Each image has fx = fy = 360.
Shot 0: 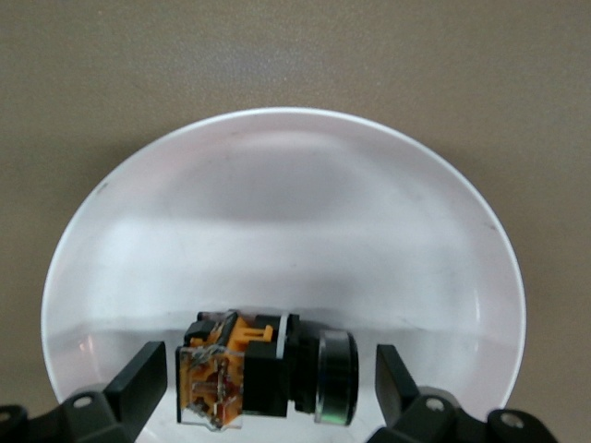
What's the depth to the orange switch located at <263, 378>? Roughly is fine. 13 centimetres.
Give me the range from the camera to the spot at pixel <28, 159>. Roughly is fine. 14 centimetres.
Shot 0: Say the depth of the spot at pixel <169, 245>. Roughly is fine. 14 centimetres.
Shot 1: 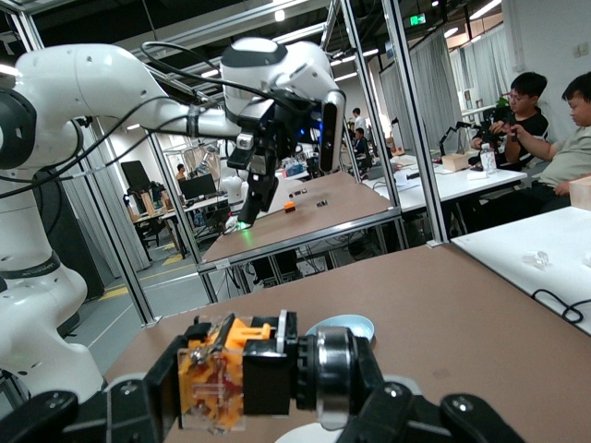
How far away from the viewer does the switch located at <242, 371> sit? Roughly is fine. 13 centimetres.
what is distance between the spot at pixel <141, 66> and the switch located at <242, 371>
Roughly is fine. 54 centimetres.
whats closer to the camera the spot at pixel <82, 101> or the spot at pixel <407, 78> The spot at pixel <82, 101>.
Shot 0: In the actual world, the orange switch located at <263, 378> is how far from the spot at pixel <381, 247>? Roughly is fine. 7 centimetres.
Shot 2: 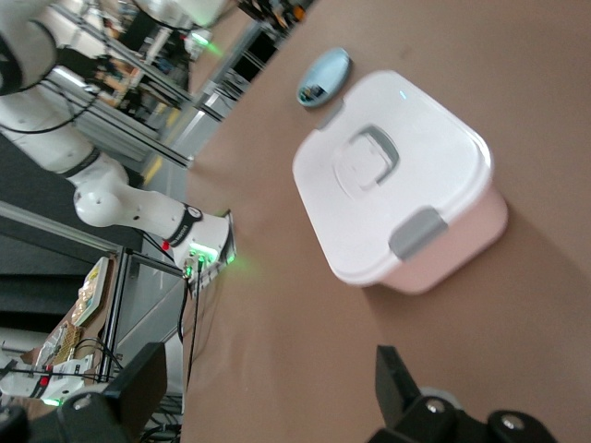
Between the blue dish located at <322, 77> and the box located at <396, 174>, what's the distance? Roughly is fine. 66 centimetres.
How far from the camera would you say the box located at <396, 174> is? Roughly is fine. 46 centimetres.
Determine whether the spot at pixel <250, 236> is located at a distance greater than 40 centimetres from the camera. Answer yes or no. Yes.
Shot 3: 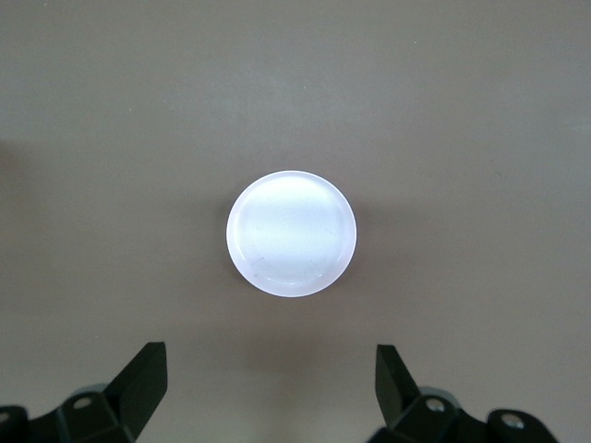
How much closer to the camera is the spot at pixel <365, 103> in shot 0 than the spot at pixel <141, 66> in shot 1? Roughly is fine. 39 centimetres.
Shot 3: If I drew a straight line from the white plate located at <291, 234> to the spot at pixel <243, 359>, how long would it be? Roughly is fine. 22 centimetres.
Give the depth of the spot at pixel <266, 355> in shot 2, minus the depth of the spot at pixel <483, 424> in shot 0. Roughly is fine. 61 centimetres.
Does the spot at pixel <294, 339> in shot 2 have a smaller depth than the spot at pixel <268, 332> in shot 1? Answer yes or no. No.
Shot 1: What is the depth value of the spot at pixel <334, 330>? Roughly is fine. 14 centimetres.
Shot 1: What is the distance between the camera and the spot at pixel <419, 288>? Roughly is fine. 105 centimetres.
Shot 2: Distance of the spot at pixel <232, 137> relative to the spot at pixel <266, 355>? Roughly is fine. 90 centimetres.
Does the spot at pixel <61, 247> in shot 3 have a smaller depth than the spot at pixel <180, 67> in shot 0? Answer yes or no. No.
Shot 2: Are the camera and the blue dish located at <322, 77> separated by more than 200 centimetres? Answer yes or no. No.
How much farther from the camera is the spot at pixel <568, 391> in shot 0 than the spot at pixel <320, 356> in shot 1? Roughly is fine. 4 centimetres.
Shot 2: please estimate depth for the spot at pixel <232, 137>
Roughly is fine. 136 centimetres.
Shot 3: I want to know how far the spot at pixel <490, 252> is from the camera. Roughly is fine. 54 centimetres.
